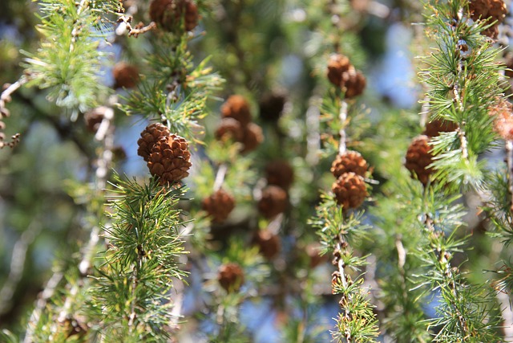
Question: Say the depth of the brown pine cone near (419, 158).
Answer: 42.3 cm

Question: What distance separates the small pine cone near (170, 159) from the brown pine cone near (419, 158)?
Answer: 13.8 cm

Question: Which is nearer in depth, the small pine cone near (170, 159) or the spot at (414, 267)?
Answer: The small pine cone near (170, 159)

Question: How far is the spot at (127, 212) from where the picture was taken?
Answer: 38.0 cm

Question: Range to the spot at (257, 241)?
Answer: 53.6 cm

Question: What depth would a depth sensor at the camera report for the spot at (341, 178)?
Answer: 41.8 cm

Question: How far would I have to move to get from the spot at (414, 267) to the spot at (257, 241) in a straight line?
Answer: 12.2 cm

